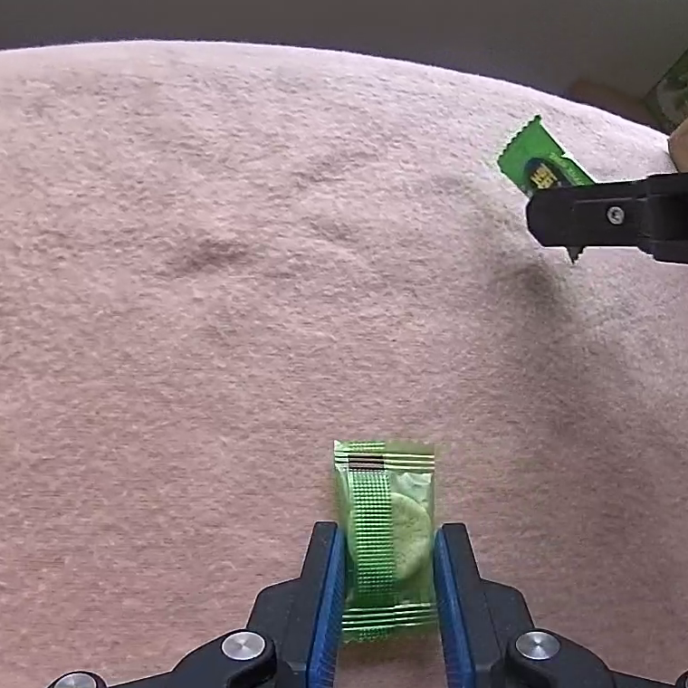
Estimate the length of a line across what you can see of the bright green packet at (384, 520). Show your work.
Actual size ≈ 4.7 cm
Edge pixels: (384, 441), (385, 636)
Size in the image = √((385 − 384)² + (636 − 441)²) = 195 px
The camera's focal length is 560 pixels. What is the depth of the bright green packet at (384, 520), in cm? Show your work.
Depth = focal length × actual size ÷ size in the image = 560 × 4.7 ÷ 195 = 13.5 cm
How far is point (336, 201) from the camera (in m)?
0.16
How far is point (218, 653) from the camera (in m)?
0.08
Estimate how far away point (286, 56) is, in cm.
18.1
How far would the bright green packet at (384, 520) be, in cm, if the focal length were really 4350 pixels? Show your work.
Depth = focal length × actual size ÷ size in the image = 4350 × 4.7 ÷ 195 = 104.8 cm
